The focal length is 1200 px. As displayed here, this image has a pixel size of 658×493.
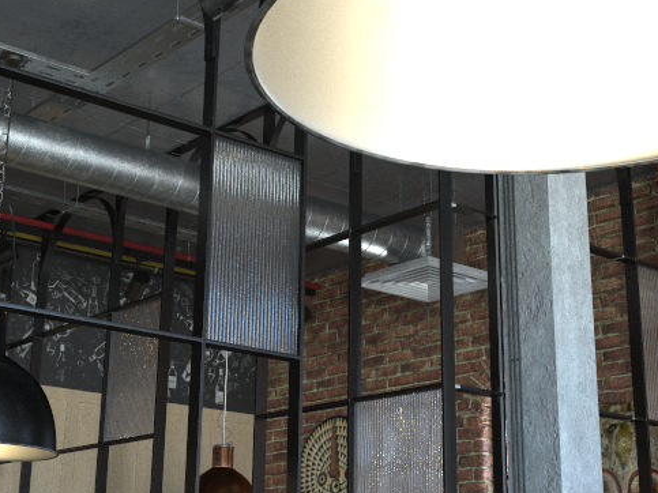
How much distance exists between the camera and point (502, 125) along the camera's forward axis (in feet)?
4.13

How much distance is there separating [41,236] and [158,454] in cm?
155

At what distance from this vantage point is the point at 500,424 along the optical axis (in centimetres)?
383

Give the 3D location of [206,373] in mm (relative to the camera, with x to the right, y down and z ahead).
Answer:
(-722, 751, 7084)

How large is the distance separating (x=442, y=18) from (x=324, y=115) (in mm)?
185

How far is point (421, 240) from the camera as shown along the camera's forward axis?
5.50 meters

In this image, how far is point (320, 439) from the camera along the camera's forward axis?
676 cm

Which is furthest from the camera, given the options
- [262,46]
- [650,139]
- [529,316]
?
[529,316]

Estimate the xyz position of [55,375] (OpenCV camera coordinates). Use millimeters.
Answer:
(-1473, 693, 6438)

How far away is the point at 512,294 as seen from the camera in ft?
12.8

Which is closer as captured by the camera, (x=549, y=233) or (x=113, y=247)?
(x=549, y=233)

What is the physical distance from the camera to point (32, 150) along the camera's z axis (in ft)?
14.1

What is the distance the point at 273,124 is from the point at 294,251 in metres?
1.41

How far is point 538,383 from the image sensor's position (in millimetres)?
3741

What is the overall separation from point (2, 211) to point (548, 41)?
518 centimetres

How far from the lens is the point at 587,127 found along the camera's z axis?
1.25m

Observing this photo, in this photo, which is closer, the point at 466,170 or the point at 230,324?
the point at 466,170

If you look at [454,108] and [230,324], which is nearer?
[454,108]

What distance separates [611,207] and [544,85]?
446 centimetres

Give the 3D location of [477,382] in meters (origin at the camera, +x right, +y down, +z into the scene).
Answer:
(0.74, 0.67, 6.00)

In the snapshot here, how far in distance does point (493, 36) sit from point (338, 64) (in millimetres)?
186

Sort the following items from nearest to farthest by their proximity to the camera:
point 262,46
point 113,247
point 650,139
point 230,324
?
1. point 262,46
2. point 650,139
3. point 230,324
4. point 113,247

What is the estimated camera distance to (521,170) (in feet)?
4.11
